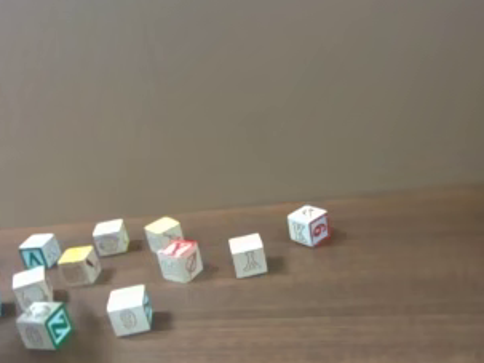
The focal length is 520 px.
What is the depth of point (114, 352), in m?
0.42
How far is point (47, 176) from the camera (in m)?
0.67
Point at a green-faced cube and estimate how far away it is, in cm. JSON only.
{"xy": [43, 322], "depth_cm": 42.5}
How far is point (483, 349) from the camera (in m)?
0.35
